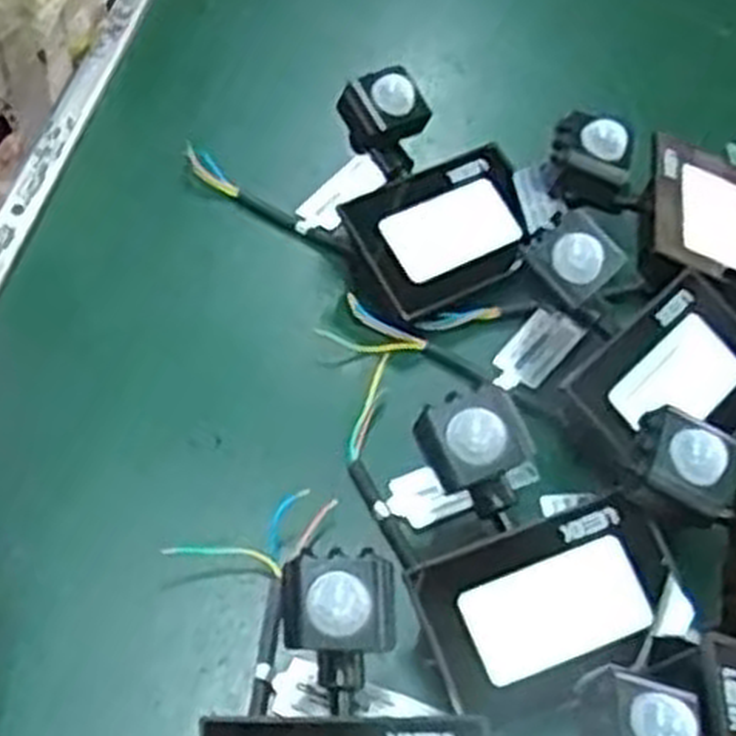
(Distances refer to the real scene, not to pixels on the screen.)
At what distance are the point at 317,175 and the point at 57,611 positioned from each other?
0.310 metres

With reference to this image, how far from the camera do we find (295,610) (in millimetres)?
403

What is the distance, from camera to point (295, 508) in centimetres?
49.8

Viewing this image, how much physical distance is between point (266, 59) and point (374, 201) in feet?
0.779

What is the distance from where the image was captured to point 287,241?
24.74 inches

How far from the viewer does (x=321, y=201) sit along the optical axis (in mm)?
645

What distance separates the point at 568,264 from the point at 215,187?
23.2cm

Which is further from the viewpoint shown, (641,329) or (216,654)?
(641,329)

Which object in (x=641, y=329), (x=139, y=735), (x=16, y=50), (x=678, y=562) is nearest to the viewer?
(x=139, y=735)

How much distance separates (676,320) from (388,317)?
0.142m

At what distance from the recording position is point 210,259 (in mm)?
631

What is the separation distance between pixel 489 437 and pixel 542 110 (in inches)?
11.90

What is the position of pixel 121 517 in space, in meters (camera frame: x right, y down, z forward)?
(-0.119, 0.072, 0.504)

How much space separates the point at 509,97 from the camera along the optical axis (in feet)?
2.323

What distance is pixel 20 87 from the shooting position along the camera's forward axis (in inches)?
26.35

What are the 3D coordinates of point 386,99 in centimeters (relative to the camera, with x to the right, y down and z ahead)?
(0.8, -14.5, 59.4)

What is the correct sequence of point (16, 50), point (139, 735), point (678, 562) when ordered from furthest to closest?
point (16, 50)
point (678, 562)
point (139, 735)

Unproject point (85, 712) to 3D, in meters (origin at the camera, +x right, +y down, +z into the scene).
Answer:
(-0.120, 0.146, 0.438)

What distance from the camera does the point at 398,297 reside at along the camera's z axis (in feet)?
1.896

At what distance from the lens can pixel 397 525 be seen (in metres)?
0.509

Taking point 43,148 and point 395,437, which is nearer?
point 395,437

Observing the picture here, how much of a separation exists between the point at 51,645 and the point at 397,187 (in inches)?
11.72

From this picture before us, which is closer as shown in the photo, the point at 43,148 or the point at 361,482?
the point at 361,482
